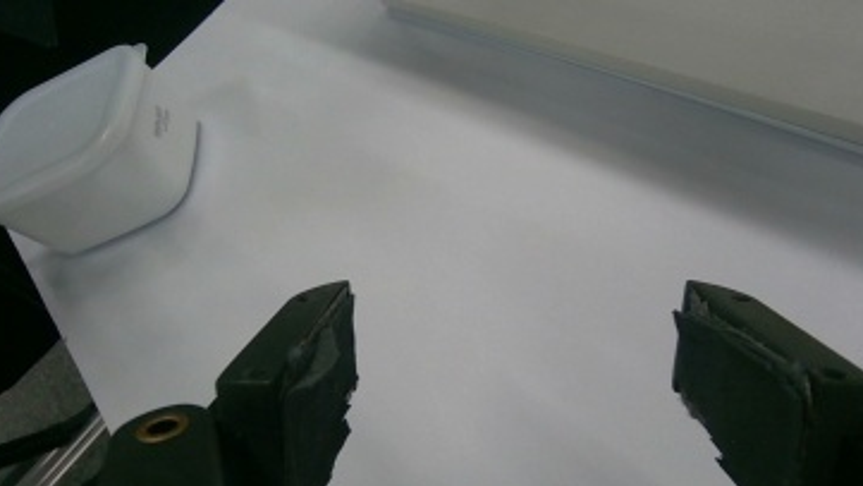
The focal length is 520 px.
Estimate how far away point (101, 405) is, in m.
0.291
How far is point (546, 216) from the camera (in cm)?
24.5
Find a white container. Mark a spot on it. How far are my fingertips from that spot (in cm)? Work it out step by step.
Where the fingertips would meet: pixel (513, 317), depth ≈ 11.2 cm
White container: pixel (80, 173), depth ≈ 30.4 cm
Ahead = object depth - fingertip depth = 30.4 - 11.2 = 19.2 cm
Right of the fingertips ≈ -24.0 cm
Down from the fingertips ≈ -7.3 cm
Straight-line distance = √(ahead² + right² + down²) = √(19.2² + (-24.0)² + (-7.3)²) = 31.6 cm
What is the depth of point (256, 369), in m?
0.070
